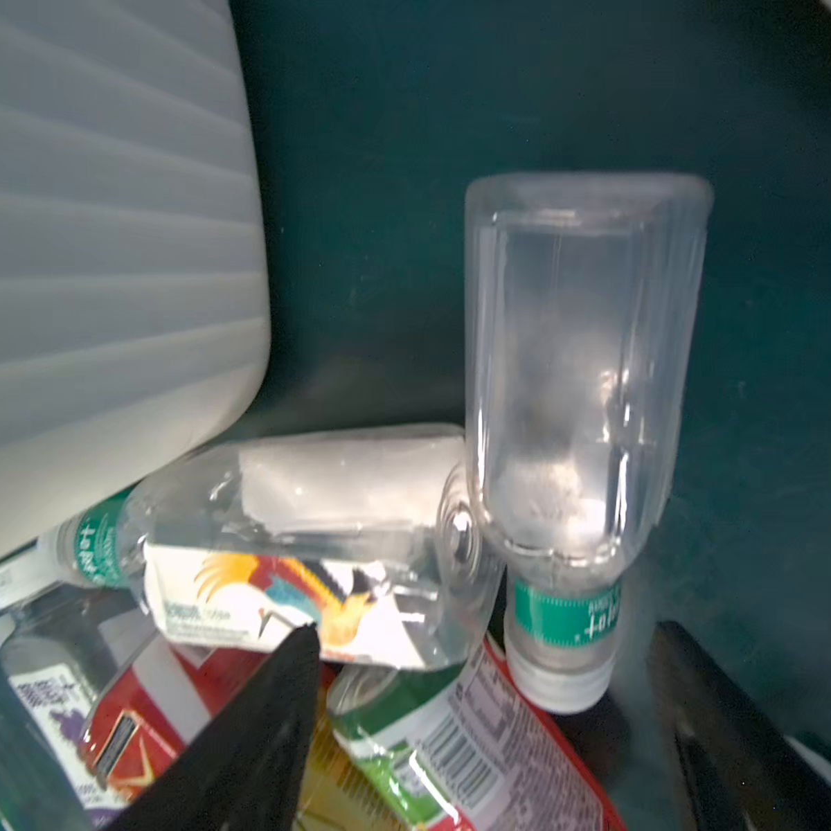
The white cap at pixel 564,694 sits 8.0 centimeters from the gripper's fingertips.
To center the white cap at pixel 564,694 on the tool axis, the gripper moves 3.0 centimeters right and 6.5 centimeters down.
